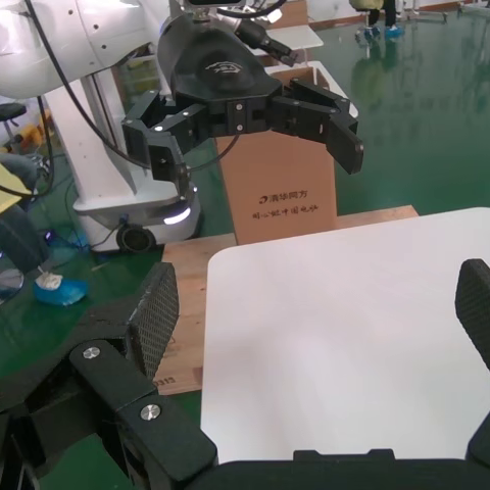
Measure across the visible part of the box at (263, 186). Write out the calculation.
True size ≈ 35.9 cm
Opposite edges: (226, 192), (334, 175)
Size in the image = √((334 - 226)² + (192 - 175)²) = 109 px
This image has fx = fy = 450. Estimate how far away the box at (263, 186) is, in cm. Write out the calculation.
Distance from the camera = focal length · true size / size in the image = 450 · 35.9 / 109 = 148.2 cm
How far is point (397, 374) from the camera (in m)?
0.549
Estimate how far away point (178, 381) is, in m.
1.397
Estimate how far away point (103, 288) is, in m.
2.071
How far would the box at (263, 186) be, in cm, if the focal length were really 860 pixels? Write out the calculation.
Distance from the camera = focal length · true size / size in the image = 860 · 35.9 / 109 = 283.2 cm
